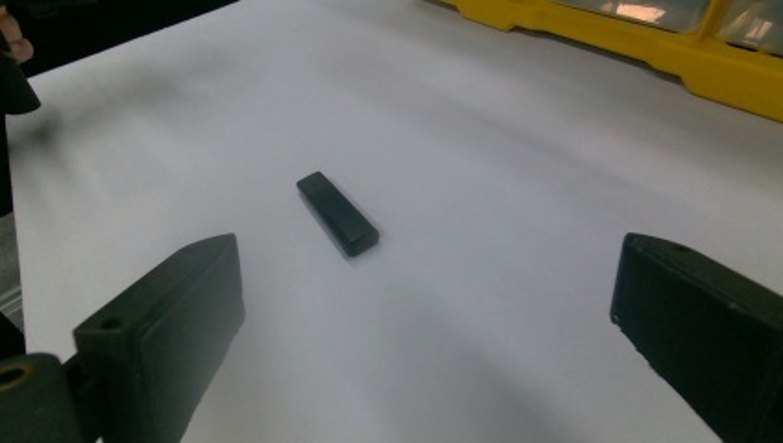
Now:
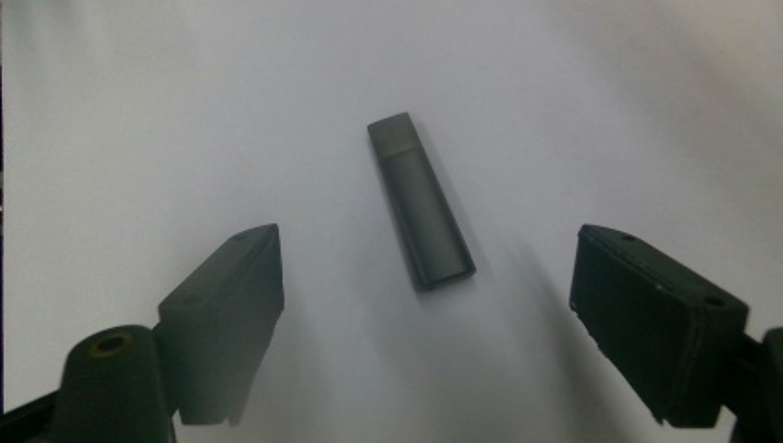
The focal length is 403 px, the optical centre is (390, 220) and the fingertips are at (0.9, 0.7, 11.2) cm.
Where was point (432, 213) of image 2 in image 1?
[344, 211]
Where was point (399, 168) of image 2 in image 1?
[320, 196]
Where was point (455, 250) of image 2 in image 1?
[361, 224]
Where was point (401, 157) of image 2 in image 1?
[319, 191]
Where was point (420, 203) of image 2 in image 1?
[336, 209]
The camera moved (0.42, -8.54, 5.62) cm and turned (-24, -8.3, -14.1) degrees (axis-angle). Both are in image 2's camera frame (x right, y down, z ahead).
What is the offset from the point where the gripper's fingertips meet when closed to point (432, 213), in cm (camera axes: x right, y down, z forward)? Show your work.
Same point in image 1: (344, 211)
Lens distortion: small
Without the rotation = (344, 211) rotated by (24, 8.3, 14.1) degrees = (428, 27)
Shift in y = 27 - 213 = -186 px
Pixels from centre = 27 - 220 = -193 px
Depth = (focal length * move down - pixels from centre * move ahead) / shift = (403 * (-8.54) - (-193) * 5.62) / (-186) = (-3441.62 - (-1084.66)) / (-186) = -2356.96 / (-186) = 12.7 cm
Right of the camera = (x - centre x) * depth / focal length = (432 - 390) * 12.7 / 403 = 1.3 cm
Down from the camera = (y - centre y) * depth / focal length = (213 - 220) * 12.7 / 403 = -0.2 cm
From the fingertips = (right, down, depth) - fingertips = (1.3, -0.2, 12.7) - (0.9, 0.7, 11.2) = (0.4, -0.9, 1.5) cm
Between the fingers? no
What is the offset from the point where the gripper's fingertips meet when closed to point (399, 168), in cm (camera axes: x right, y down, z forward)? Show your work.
Same point in image 1: (320, 196)
Lens distortion: small
Without the rotation = (320, 196) rotated by (24, 8.3, 14.1) degrees = (406, 3)
Shift in y = 3 - 168 = -165 px
Pixels from centre = 3 - 220 = -217 px
Depth = (focal length * move down - pixels from centre * move ahead) / shift = (403 * (-8.54) - (-217) * 5.62) / (-165) = (-3441.62 - (-1219.54)) / (-165) = -2222.08 / (-165) = 13.5 cm
Right of the camera = (x - centre x) * depth / focal length = (399 - 390) * 13.5 / 403 = 0.3 cm
Down from the camera = (y - centre y) * depth / focal length = (168 - 220) * 13.5 / 403 = -1.7 cm
From the fingertips = (right, down, depth) - fingertips = (0.3, -1.7, 13.5) - (0.9, 0.7, 11.2) = (-0.6, -2.4, 2.3) cm
Between the fingers? no
